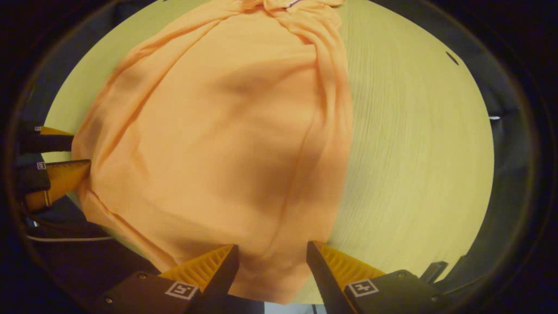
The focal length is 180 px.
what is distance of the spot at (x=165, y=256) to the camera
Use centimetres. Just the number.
10.5
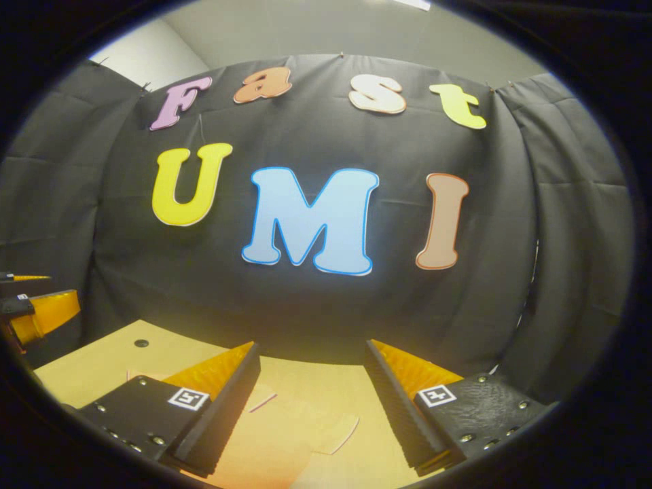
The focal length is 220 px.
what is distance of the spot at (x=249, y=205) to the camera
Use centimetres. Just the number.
57.3
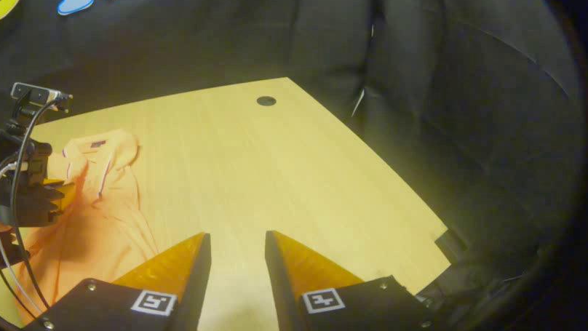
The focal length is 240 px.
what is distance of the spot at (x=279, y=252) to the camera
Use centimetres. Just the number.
12.7
